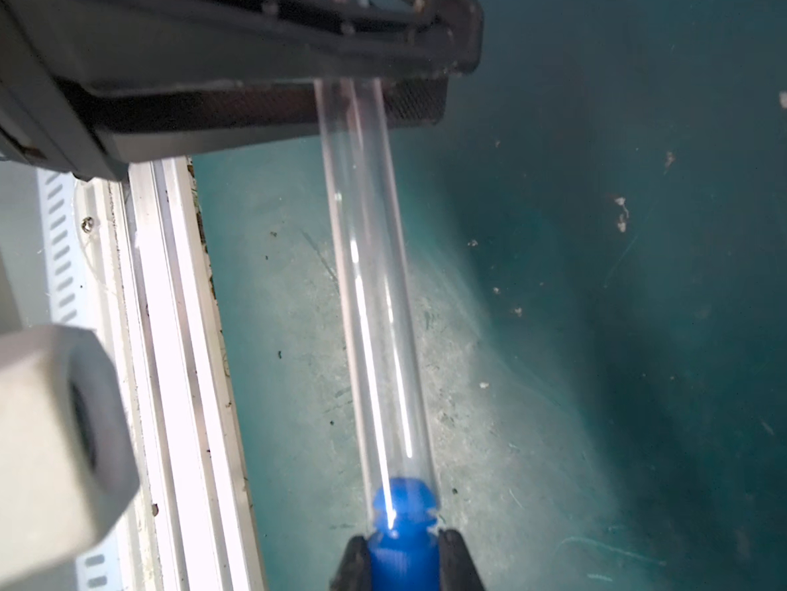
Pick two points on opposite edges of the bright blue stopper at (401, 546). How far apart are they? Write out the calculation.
Actual span ≈ 1.4 cm
Edges: (369, 548), (437, 545)
Span in the image = sqrt((437 - 369)^2 + (548 - 545)^2) = 68 px
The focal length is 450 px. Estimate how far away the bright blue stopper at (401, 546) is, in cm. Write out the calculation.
Depth = focal length * actual span / span in the image = 450 * 1.4 / 68 = 9.3 cm
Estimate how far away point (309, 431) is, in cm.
21.5
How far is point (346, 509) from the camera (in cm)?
20.3
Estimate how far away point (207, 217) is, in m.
0.258
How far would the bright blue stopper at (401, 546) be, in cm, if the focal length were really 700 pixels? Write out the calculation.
Depth = focal length * actual span / span in the image = 700 * 1.4 / 68 = 14.4 cm
